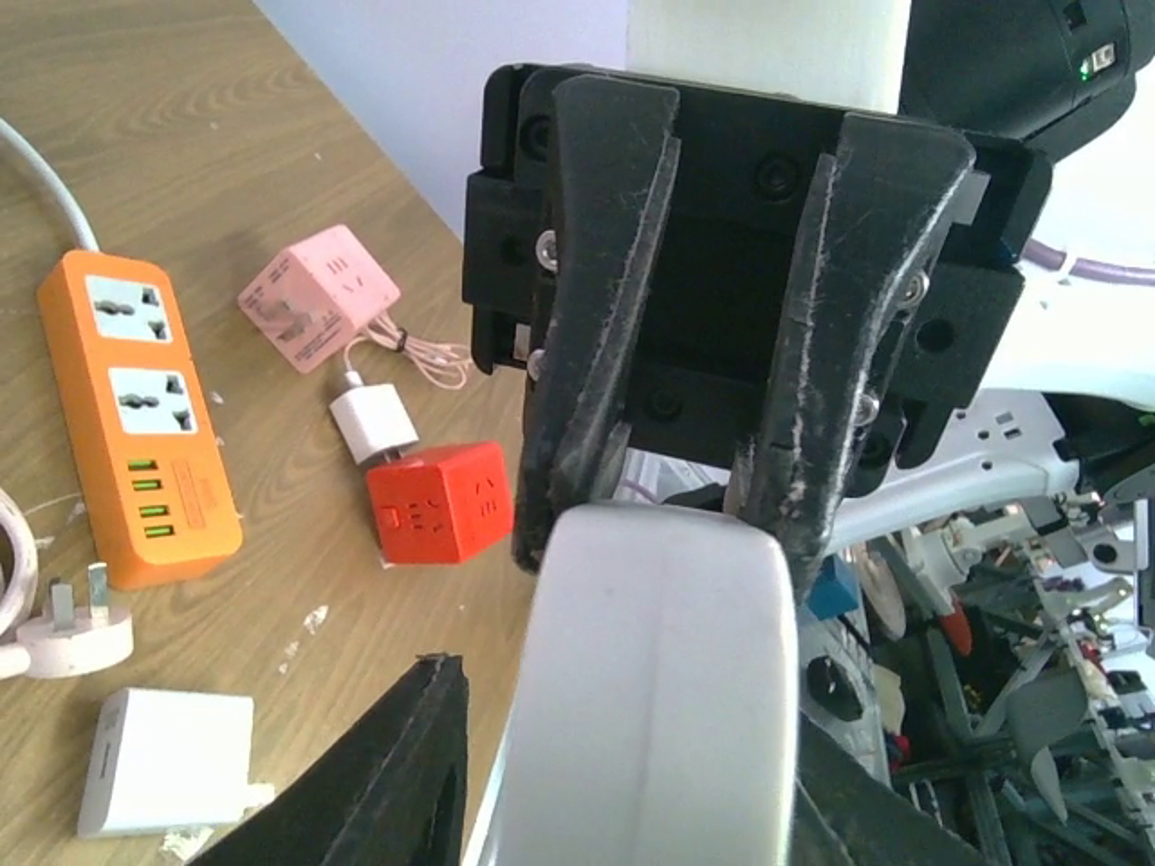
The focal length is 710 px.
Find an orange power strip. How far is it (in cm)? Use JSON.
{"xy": [157, 497], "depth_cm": 30.6}
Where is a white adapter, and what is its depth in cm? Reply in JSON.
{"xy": [170, 749], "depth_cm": 27.0}
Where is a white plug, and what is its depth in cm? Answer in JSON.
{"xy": [69, 641], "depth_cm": 25.4}
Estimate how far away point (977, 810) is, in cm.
296.2
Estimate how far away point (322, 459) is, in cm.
42.6
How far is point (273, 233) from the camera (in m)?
0.480
